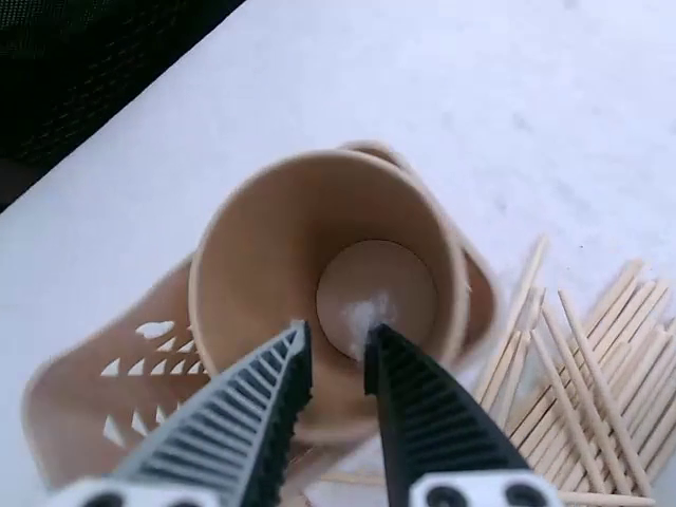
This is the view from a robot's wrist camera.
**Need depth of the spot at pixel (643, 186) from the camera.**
roughly 261 mm

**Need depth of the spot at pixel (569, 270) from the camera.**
roughly 258 mm

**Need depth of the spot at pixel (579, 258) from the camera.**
roughly 259 mm

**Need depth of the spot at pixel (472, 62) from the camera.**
roughly 286 mm

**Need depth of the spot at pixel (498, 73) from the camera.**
roughly 283 mm

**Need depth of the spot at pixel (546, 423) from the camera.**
roughly 243 mm

